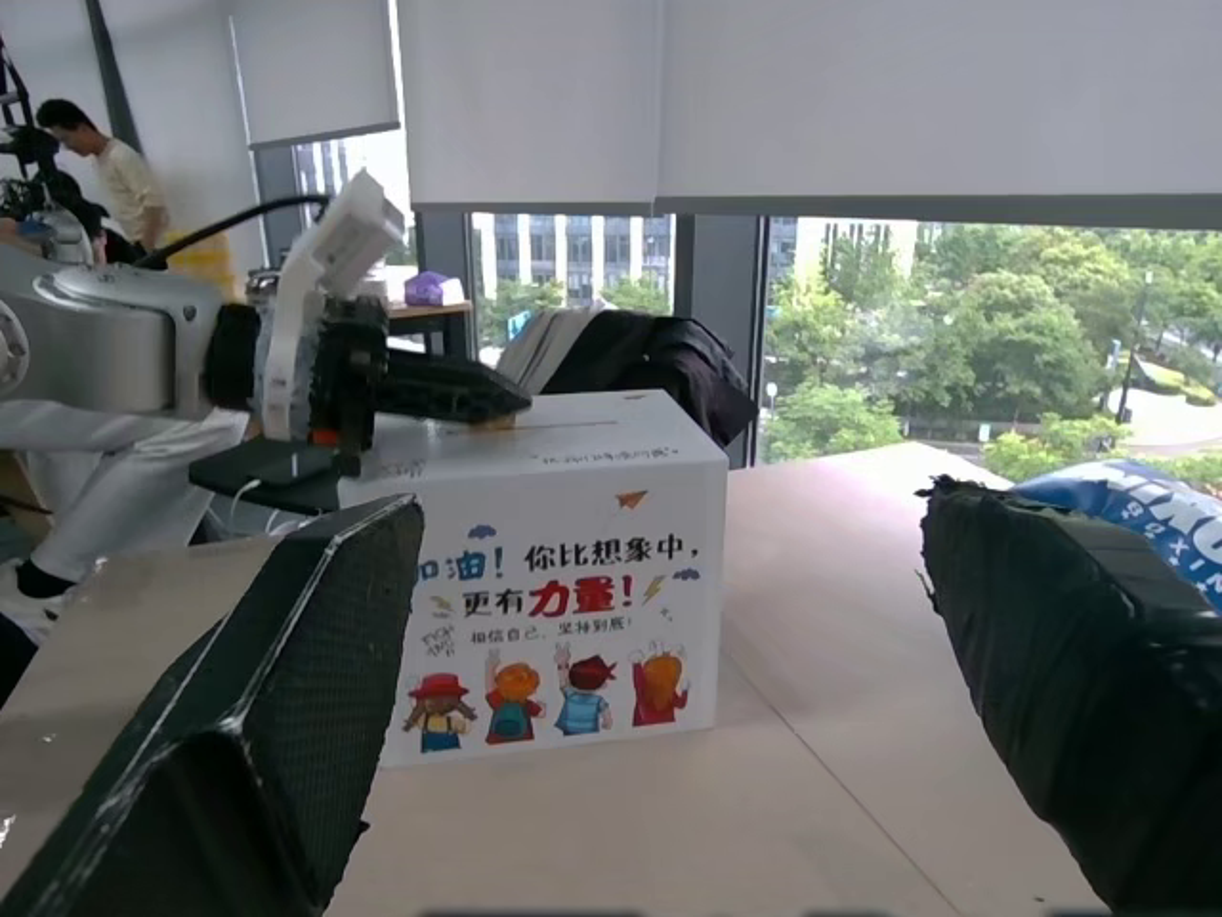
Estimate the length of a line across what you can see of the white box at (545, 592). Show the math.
Actual size ≈ 15.9 cm
Edge pixels: (524, 413), (564, 743)
Apparent size = √((564 - 524)² + (743 - 413)²) = 332 px
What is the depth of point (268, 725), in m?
0.061
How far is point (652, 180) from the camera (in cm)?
89.5
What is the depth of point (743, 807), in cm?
31.9
